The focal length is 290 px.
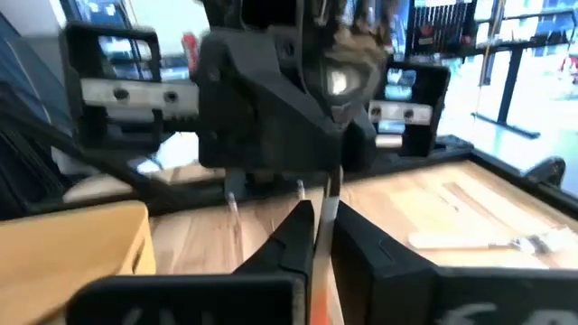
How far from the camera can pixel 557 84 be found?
3.458 meters

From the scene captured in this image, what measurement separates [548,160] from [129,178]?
0.619 m

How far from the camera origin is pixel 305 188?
0.486 m

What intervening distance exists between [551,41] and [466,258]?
2973 millimetres

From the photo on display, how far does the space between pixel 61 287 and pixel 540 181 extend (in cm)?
63.6

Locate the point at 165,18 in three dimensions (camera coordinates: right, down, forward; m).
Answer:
(-1.193, -1.344, 2.686)

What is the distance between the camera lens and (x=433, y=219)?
15.24 inches

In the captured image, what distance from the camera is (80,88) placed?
126mm

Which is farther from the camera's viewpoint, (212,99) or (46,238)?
(46,238)

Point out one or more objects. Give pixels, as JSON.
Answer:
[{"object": "handle", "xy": [315, 302]}]

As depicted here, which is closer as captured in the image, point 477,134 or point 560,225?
point 560,225

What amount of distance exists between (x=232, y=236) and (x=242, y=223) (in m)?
0.028

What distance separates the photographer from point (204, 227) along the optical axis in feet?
1.372

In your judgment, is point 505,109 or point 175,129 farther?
point 505,109

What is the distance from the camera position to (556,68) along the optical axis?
3443mm

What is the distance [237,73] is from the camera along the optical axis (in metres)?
0.114

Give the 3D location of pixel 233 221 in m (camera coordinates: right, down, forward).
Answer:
(-0.088, 0.084, 0.423)

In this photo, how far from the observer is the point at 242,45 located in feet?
0.400
